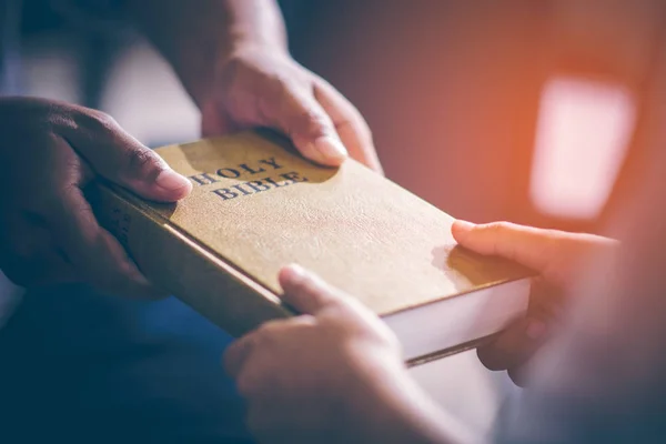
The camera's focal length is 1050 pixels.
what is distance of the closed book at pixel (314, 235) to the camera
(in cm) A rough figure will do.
Approximately 50cm.

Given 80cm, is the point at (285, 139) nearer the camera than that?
Yes.

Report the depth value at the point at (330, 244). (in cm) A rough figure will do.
Approximately 49cm.

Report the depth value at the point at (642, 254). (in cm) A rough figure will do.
Approximately 47cm.

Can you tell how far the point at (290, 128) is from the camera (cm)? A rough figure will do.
Approximately 61cm.

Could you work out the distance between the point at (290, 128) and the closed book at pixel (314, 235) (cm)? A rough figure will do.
Approximately 13cm.

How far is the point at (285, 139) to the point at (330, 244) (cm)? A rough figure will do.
Approximately 14cm.

